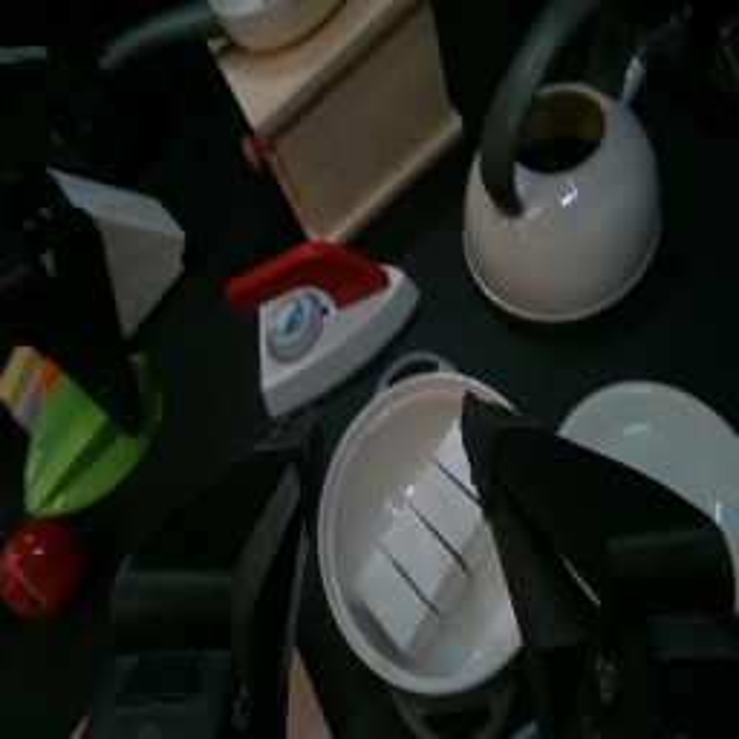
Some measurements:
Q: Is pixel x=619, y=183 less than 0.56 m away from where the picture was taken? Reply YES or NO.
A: YES
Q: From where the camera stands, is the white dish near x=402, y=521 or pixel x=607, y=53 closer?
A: The white dish near x=402, y=521
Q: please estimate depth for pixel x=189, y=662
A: 0.068 m
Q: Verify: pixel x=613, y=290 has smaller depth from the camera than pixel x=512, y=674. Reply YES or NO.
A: NO
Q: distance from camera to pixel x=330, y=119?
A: 0.313 m
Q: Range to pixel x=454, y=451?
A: 0.245 m
